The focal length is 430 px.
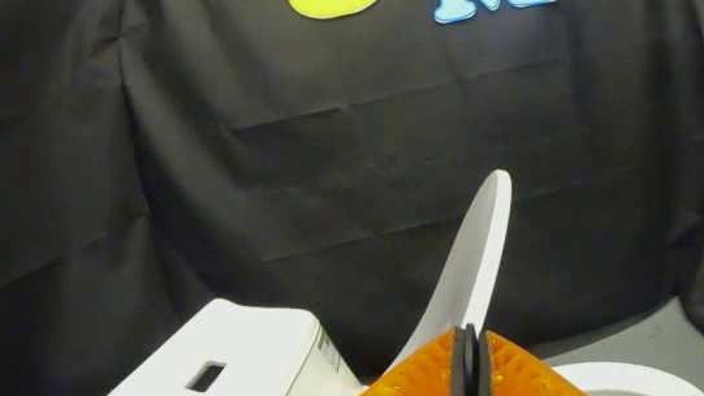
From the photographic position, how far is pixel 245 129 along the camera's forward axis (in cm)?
110.9

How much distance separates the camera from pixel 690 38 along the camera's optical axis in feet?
2.830

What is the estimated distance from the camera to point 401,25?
1.050 metres

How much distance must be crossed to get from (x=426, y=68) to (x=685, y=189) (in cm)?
88.7

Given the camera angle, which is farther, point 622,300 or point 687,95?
point 622,300

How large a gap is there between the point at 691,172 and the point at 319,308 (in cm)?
118.4

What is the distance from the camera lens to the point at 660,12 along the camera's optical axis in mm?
905

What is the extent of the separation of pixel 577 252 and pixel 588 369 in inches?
28.17

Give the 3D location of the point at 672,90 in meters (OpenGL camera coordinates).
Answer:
(0.927, 0.356, -0.958)

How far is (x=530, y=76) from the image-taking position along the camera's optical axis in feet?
3.333

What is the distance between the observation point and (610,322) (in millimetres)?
1106

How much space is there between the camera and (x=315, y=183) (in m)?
1.124

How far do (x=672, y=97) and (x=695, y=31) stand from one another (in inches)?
9.85

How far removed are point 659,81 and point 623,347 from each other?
0.921 metres

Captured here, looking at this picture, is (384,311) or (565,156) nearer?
(565,156)

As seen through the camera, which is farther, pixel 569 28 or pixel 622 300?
pixel 622 300

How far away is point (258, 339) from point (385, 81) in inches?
32.12

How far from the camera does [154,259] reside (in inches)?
39.76

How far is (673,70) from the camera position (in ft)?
3.069

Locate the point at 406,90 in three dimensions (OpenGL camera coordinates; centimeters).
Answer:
(13.5, 31.8, -106.9)

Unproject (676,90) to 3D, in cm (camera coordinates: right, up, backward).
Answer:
(93.5, 35.4, -94.8)
